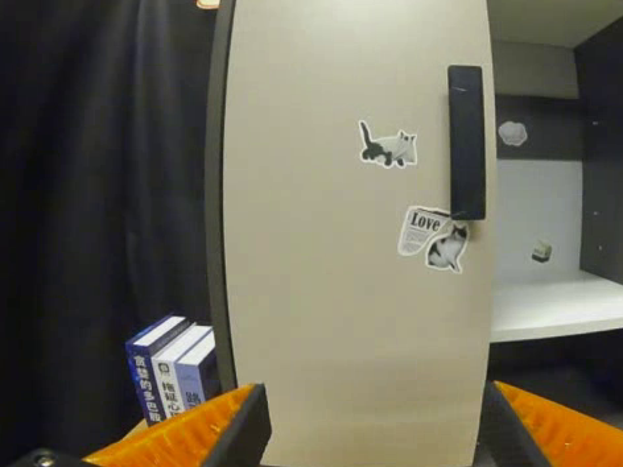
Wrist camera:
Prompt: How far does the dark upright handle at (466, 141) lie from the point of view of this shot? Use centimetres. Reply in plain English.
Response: Looking through the camera, the dark upright handle at (466, 141) is about 30.4 cm away.

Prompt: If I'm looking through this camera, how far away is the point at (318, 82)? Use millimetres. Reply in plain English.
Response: The distance between the lens and the point at (318, 82) is 344 mm.

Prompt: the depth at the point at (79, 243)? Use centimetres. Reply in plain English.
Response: The estimated depth of the point at (79, 243) from the camera is 68.6 cm.

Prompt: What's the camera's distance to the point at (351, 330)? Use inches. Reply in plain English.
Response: The distance between the lens and the point at (351, 330) is 14.9 in.

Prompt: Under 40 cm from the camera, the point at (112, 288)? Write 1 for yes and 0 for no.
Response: 0

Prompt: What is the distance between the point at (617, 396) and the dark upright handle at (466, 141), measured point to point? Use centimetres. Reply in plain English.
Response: The distance from the point at (617, 396) to the dark upright handle at (466, 141) is 47.3 cm.

